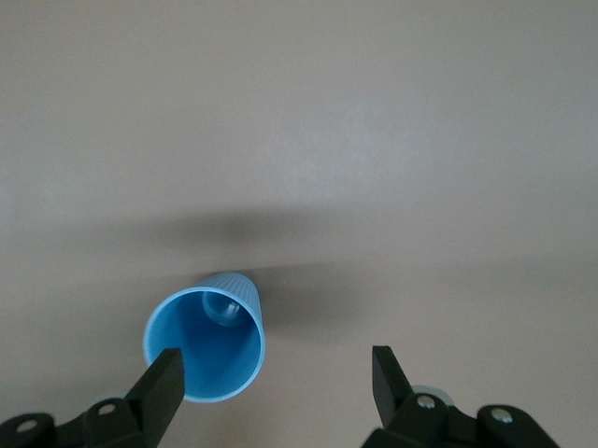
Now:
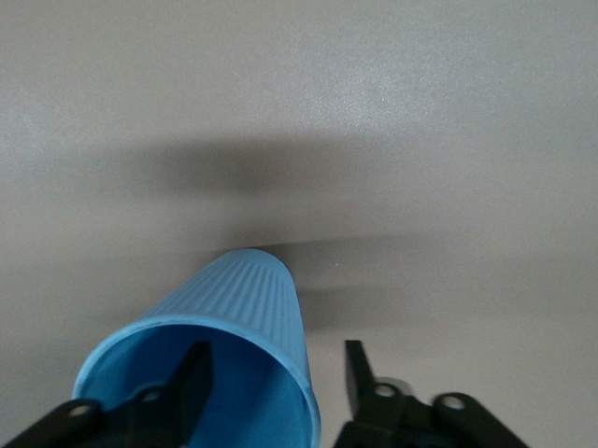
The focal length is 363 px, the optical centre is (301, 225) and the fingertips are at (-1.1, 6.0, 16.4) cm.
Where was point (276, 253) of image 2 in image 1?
[246, 274]
